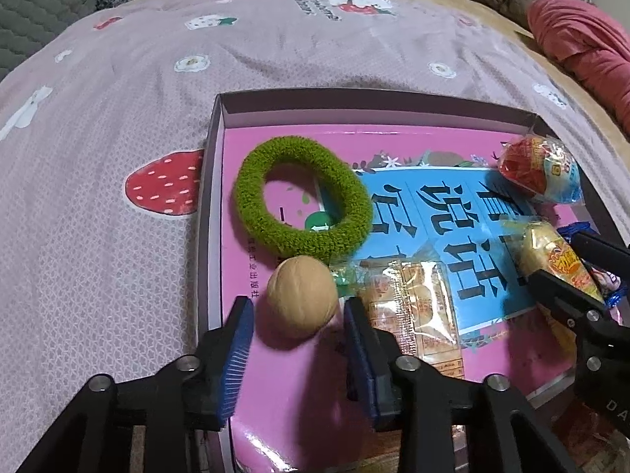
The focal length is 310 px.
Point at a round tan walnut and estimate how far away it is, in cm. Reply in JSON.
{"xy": [302, 295], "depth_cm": 11.7}
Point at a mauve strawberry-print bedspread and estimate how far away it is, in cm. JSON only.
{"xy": [109, 110], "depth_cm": 21.9}
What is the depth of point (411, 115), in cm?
22.3
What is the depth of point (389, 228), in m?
0.170
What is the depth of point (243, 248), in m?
0.157
